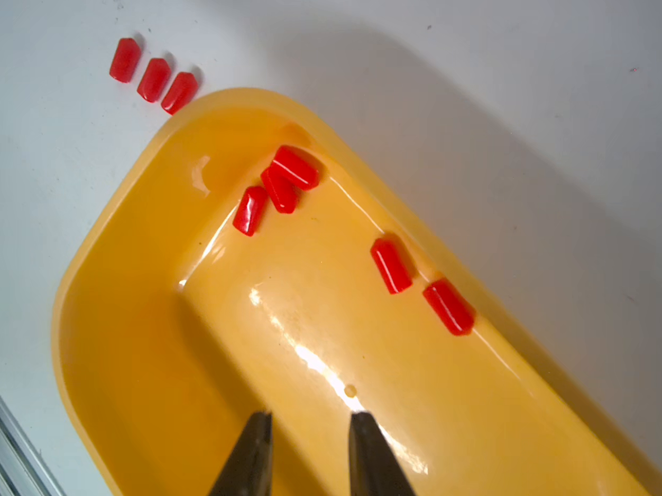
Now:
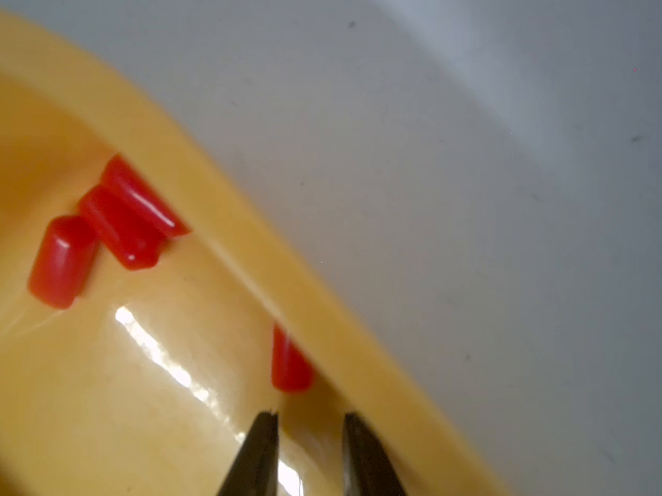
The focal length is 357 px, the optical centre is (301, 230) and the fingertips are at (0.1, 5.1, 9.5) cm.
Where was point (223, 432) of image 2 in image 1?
[333, 311]
